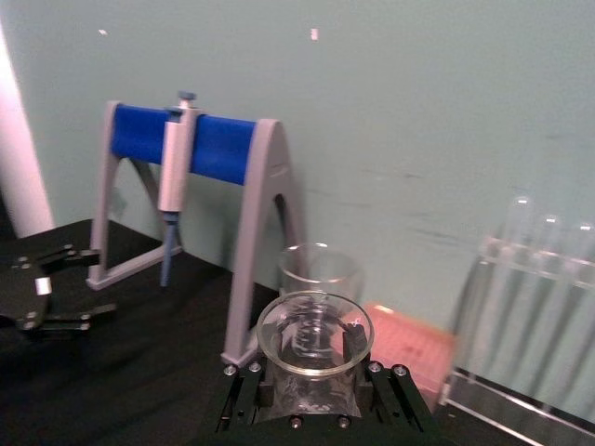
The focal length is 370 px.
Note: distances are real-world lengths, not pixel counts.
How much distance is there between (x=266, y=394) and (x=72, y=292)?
52.5 centimetres

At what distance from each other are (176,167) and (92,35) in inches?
16.47

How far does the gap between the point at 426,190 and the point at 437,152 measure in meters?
0.042

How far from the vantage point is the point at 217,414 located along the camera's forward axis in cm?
12.1

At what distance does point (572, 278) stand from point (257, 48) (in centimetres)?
41.9

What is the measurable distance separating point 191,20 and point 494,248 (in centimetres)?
47.9

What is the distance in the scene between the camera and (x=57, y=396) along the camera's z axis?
0.378m

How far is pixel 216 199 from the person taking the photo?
23.49 inches

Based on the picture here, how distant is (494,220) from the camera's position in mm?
364

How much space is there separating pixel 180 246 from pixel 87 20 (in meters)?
0.432

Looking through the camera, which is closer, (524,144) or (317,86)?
(524,144)

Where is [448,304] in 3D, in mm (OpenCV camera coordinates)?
(176, 93, 419)

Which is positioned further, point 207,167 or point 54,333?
point 207,167

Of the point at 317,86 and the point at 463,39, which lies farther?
the point at 317,86

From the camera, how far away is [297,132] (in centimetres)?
46.3

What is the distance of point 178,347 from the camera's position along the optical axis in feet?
1.482

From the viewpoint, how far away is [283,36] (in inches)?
17.04

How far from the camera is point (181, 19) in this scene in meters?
0.515

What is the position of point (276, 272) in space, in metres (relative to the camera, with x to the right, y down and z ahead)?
(-0.029, 0.076, 0.565)

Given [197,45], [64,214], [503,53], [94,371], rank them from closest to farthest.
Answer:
[503,53] → [94,371] → [197,45] → [64,214]

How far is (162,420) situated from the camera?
358mm

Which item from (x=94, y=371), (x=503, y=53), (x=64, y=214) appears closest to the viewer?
(x=503, y=53)

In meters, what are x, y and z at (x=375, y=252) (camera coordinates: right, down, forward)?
(0.099, 0.036, 0.453)
